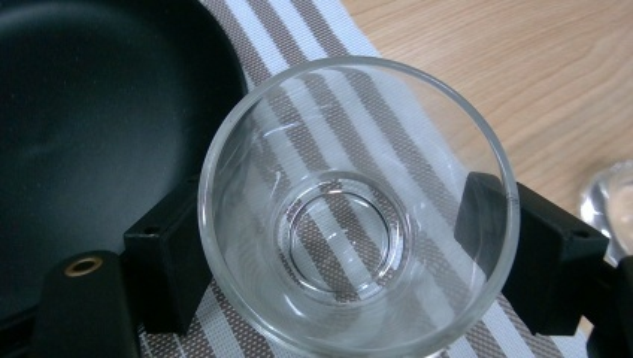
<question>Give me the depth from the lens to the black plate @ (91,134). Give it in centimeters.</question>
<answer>I'd estimate 16 centimeters.</answer>
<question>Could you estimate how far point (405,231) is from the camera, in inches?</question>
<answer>6 inches or so.</answer>
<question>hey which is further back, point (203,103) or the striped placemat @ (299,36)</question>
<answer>I think the striped placemat @ (299,36).</answer>
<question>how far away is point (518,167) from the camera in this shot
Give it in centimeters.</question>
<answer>Around 17 centimeters.</answer>
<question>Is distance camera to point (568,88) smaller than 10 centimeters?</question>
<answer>No.</answer>
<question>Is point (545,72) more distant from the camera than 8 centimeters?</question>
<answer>Yes.</answer>
